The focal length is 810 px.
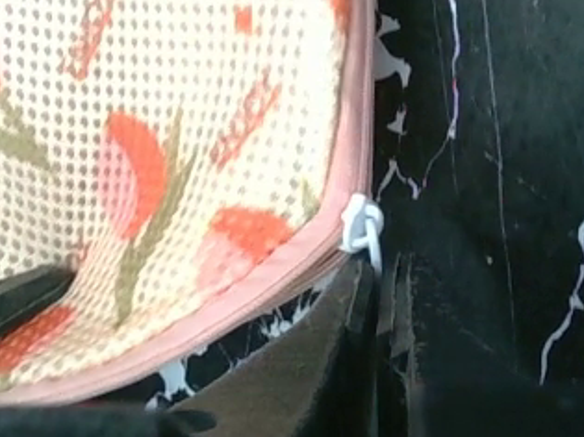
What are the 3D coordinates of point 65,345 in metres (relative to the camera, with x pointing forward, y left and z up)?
(0.172, 0.044, -0.025)

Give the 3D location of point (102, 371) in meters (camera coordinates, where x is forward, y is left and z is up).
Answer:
(0.164, 0.035, -0.029)

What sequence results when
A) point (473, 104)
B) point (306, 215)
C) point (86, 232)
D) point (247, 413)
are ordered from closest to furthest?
point (247, 413) → point (306, 215) → point (473, 104) → point (86, 232)

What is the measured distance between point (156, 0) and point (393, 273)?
0.249ft

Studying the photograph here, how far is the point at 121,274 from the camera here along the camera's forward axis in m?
0.177

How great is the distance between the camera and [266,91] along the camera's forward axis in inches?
5.96

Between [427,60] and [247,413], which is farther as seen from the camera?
[427,60]

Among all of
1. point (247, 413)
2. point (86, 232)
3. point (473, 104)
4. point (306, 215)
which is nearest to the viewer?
point (247, 413)

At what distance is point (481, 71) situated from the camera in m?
0.164

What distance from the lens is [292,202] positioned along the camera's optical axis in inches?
5.80

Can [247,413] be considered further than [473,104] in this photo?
No

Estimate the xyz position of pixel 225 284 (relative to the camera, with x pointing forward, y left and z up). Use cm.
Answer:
(15.5, 1.2, -1.2)

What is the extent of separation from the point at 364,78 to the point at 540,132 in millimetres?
41

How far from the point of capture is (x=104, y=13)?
6.75 inches

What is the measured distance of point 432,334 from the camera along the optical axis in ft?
0.330

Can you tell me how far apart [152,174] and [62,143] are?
0.085ft

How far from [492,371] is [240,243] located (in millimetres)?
74

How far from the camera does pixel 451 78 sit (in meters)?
0.168

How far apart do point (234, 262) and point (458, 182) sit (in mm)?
52

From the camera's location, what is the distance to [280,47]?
5.84 inches

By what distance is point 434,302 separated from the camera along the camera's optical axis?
0.114m

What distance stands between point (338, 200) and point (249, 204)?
0.019 metres
